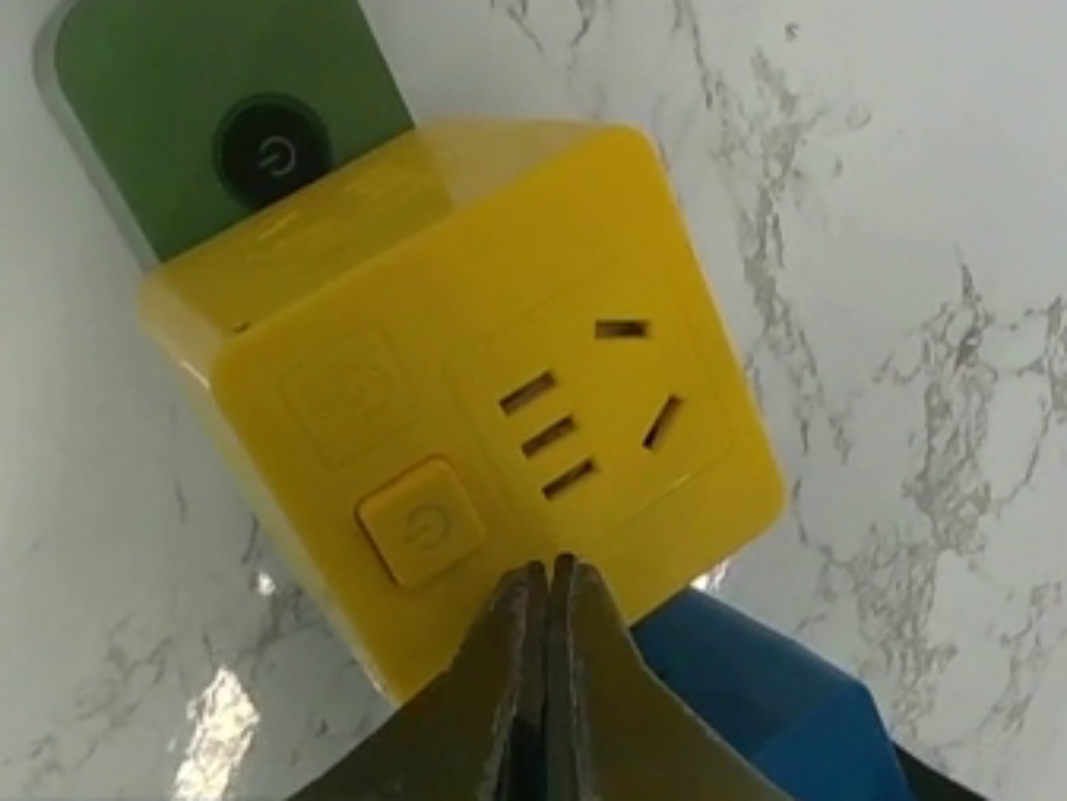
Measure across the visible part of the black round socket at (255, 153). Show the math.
Actual span ≈ 1.8 cm
Opposite edges: (219, 175), (318, 118)
Span in the image = √((318 - 219)² + (175 - 118)²) = 114 px
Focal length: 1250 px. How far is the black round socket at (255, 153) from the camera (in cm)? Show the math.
Depth = focal length · actual span / span in the image = 1250 · 1.8 / 114 = 19.7 cm
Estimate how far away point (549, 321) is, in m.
0.148
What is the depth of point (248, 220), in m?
0.189
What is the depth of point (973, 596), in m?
0.317
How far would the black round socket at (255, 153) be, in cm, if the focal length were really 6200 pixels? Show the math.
Depth = focal length · actual span / span in the image = 6200 · 1.8 / 114 = 97.9 cm
